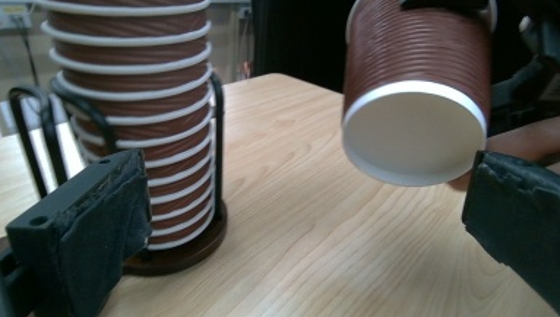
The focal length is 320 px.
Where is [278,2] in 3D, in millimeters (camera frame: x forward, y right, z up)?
(1463, -8, 728)

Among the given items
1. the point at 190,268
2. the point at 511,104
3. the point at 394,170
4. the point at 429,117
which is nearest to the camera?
the point at 429,117

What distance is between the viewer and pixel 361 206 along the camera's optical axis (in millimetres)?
316

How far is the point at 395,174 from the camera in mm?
163

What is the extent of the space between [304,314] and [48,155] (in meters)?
0.177

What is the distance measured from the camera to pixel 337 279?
0.237 metres

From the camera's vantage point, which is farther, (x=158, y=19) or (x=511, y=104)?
(x=511, y=104)

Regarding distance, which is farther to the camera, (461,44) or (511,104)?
(511,104)

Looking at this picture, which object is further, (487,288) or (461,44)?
(487,288)

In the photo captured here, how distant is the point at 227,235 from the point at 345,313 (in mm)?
110

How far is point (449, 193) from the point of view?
0.351 meters

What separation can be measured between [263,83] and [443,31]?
50.1cm

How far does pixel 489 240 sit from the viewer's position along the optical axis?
8.4 cm

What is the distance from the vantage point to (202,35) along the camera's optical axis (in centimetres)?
17.4

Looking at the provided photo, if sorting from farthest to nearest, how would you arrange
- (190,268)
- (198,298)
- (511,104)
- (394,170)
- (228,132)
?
(228,132)
(190,268)
(198,298)
(511,104)
(394,170)

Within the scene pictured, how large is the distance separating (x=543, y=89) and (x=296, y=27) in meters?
1.430

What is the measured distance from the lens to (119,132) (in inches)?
6.69

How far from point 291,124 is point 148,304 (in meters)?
0.318

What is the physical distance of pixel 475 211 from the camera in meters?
0.087

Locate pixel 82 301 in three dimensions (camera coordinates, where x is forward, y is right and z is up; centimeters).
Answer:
(6.1, -3.9, -2.8)

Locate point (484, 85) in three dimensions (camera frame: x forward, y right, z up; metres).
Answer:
(0.138, 0.088, 0.032)

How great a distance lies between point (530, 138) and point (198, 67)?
17.9cm

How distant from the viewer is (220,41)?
180.9 cm
